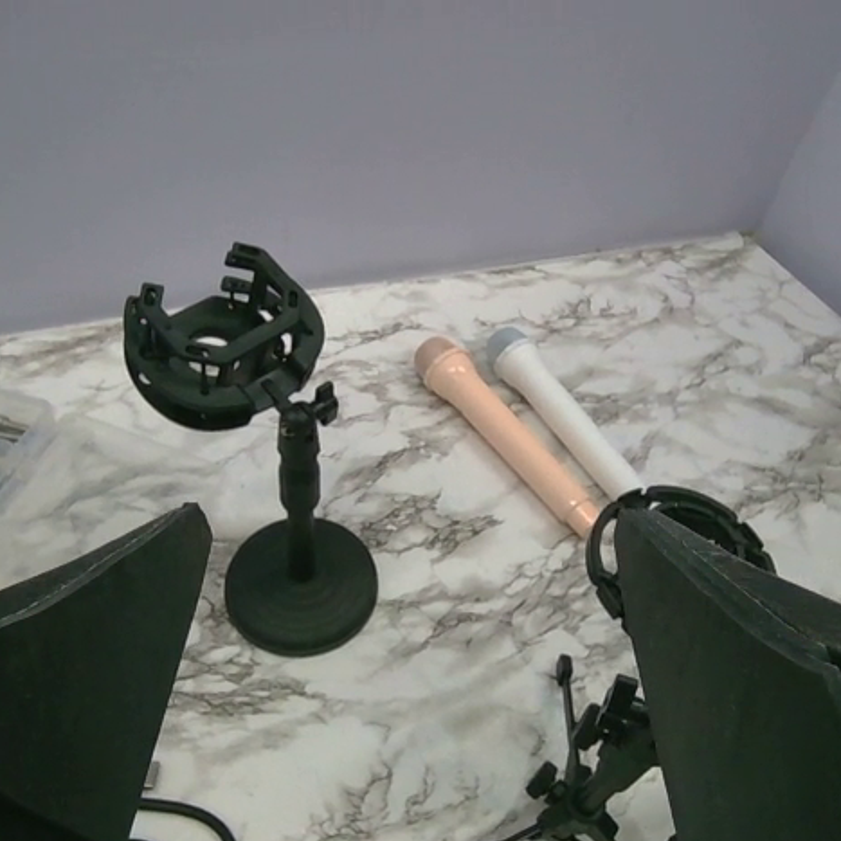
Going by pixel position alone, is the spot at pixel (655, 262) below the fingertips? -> no
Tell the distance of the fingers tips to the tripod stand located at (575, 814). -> 11.7 in
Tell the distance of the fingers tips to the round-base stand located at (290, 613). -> 14.3 in
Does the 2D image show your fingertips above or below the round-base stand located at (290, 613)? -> above
